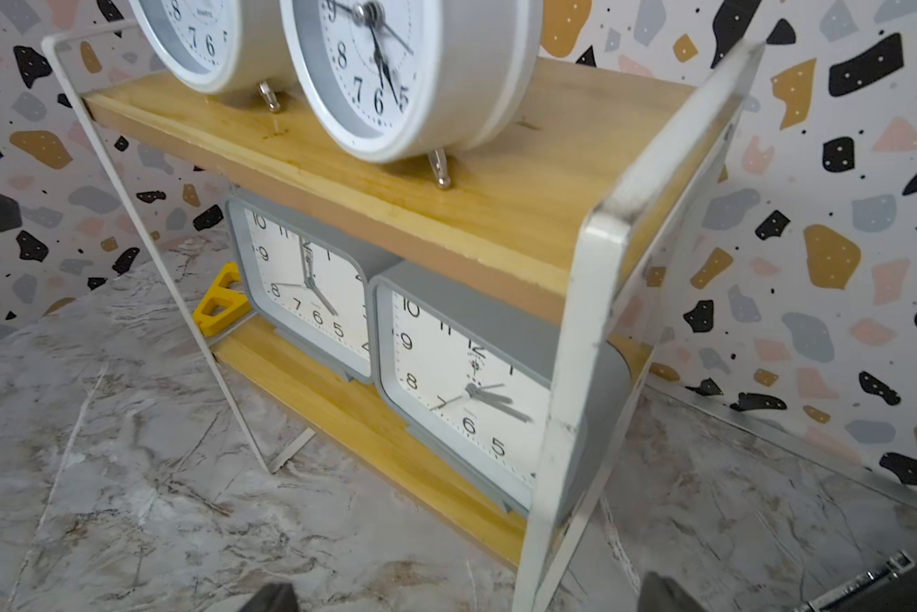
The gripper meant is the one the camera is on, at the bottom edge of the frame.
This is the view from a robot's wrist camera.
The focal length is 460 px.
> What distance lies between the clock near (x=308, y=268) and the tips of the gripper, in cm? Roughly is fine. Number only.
26
